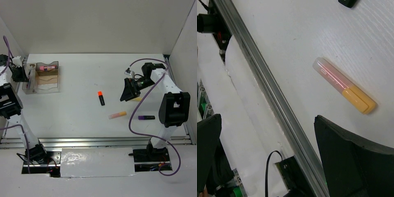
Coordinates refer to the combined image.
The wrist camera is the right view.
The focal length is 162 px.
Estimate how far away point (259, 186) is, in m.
0.614
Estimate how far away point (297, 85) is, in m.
0.341
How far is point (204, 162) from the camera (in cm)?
11.3
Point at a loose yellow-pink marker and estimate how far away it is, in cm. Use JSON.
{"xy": [343, 84], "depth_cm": 24.5}
